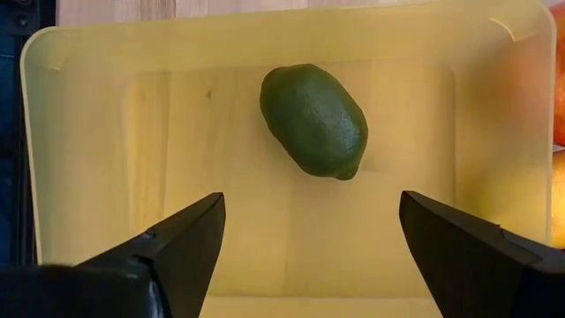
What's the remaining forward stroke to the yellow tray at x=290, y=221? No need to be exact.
Depth-wise, along the approach, the yellow tray at x=290, y=221 lies in front of the fingers by 8 cm.
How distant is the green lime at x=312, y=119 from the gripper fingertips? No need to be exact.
From the fingertips, the distance to the green lime at x=312, y=119 comes to 6 cm.
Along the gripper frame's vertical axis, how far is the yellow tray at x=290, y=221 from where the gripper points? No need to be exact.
The up/down offset of the yellow tray at x=290, y=221 from the tool axis, in the gripper's own frame, is 6 cm down.
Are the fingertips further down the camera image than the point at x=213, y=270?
No.
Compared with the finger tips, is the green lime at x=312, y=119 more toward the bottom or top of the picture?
The green lime at x=312, y=119 is nearer the top of the picture than the finger tips.
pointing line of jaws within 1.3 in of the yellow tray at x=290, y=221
no
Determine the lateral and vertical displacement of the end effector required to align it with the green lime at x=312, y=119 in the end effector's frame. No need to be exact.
To center the green lime at x=312, y=119 on the tool axis, the gripper moves 1 cm right and 2 cm up.
